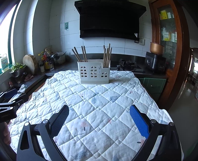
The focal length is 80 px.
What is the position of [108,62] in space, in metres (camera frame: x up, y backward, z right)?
(0.119, -0.414, 0.053)

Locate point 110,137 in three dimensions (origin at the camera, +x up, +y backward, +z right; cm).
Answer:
(-16.6, -19.1, 3.8)

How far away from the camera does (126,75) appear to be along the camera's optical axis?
1.973 ft

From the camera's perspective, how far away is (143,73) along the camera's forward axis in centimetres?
73.9

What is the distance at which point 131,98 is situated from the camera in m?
0.358

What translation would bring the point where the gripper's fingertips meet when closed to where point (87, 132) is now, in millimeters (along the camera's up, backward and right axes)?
(-118, -80, -39)

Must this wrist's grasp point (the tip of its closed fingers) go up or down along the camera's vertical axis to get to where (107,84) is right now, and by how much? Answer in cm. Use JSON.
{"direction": "up", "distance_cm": 3.3}

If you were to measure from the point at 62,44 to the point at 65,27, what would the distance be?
299 mm

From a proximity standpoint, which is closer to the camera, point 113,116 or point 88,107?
point 113,116

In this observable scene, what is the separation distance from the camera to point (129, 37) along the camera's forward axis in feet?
2.994

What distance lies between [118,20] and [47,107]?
4.073 feet

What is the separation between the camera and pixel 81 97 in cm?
36.9

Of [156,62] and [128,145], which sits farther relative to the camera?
[156,62]

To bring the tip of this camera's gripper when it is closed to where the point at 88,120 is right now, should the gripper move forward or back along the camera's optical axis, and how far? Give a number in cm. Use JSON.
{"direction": "forward", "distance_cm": 12.3}

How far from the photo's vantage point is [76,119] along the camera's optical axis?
0.821 ft

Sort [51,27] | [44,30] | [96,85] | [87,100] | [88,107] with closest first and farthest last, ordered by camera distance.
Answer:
[88,107] < [87,100] < [96,85] < [44,30] < [51,27]

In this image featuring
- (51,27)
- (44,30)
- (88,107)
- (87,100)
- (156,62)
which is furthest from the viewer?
(51,27)

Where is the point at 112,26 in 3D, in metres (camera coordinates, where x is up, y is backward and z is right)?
(0.818, -0.832, 0.202)

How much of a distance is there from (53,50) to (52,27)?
45.5 centimetres

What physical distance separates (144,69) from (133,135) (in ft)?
2.963

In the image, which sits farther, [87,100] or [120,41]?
[120,41]

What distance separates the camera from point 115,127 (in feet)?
0.732

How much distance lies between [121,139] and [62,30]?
4.808ft

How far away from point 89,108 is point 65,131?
0.137m

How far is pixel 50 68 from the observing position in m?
0.838

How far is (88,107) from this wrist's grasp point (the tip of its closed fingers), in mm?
195

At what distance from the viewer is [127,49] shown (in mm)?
1071
